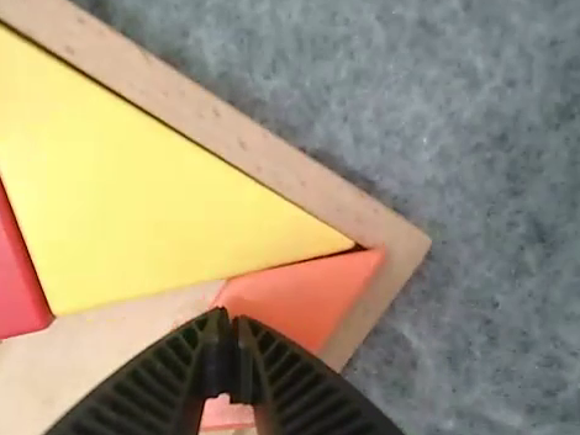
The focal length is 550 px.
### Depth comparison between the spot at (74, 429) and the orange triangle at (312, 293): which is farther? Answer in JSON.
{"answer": "orange triangle at (312, 293)"}

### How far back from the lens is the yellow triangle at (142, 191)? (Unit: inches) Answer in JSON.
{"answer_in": 4.6}

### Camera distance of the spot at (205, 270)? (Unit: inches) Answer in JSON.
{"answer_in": 4.7}

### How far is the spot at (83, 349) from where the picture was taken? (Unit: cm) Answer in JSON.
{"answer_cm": 13.2}

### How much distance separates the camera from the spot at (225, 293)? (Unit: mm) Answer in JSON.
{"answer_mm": 123}

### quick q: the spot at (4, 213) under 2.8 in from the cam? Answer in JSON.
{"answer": false}

